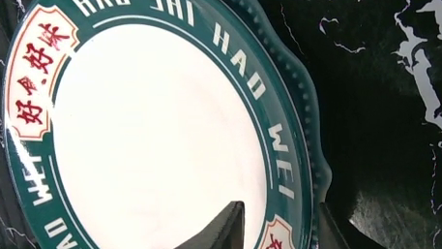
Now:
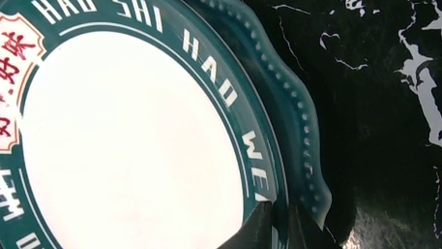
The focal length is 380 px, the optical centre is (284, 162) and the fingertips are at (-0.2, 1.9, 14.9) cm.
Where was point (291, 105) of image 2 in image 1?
[292, 85]
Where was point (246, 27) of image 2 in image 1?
[248, 13]
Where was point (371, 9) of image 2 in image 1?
out of view
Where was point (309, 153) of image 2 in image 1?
[309, 132]
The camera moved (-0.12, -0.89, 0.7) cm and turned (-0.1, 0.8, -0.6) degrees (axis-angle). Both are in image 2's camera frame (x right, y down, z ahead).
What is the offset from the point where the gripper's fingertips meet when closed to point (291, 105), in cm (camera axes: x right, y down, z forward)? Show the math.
Match in image 1: (292, 85)
Lens distortion: small
Corrected for the turn = (292, 85) rotated by (0.1, -0.8, 0.6) degrees = (288, 84)
Disparity in y = 84 - 105 = -21 px
Pixels from centre = 84 - 162 = -78 px
Depth = (focal length * move down - pixels from centre * move ahead) / disparity = (380 * (-0.89) - (-78) * 0.7) / (-21) = (-338.2 - (-54.6)) / (-21) = -283.6 / (-21) = 13.5 cm
Right of the camera = (x - centre x) * depth / focal length = (291 - 284) * 13.5 / 380 = 0.2 cm
Down from the camera = (y - centre y) * depth / focal length = (105 - 162) * 13.5 / 380 = -2.0 cm
Offset = (right, down, depth) - fingertips = (0.2, -2.0, 13.5) - (-0.2, 1.9, 14.9) = (0.4, -3.9, -1.4) cm
Would the fingertips close on that exact spot? no
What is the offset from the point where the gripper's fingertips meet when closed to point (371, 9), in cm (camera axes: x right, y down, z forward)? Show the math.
Match in image 1: out of view, so can't triangulate
Estimated depth ~ 14.5 cm
Right of the camera = (x - centre x) * depth / focal length = (371 - 284) * 14.5 / 380 = 3.3 cm
Down from the camera = (y - centre y) * depth / focal length = (9 - 162) * 14.5 / 380 = -5.8 cm
Offset = (right, down, depth) - fingertips = (3.3, -5.8, 14.5) - (-0.2, 1.9, 14.9) = (3.5, -7.7, -0.4) cm
Would the fingertips close on that exact spot? no
